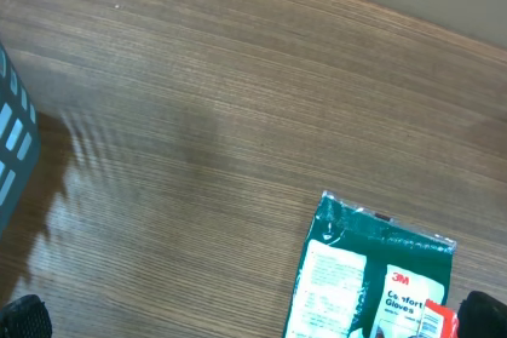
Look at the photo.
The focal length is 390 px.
Operator: For the green packet @ column 373, row 268 to be deleted by the crop, which half of the frame should be trimmed off, left or right? Answer in JSON.
Robot: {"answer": "right"}
Operator: If the hand sits mid-frame, which side of it, left or right, has more room to spare because of the green packet @ column 373, row 268? Answer in JSON.
Robot: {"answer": "left"}
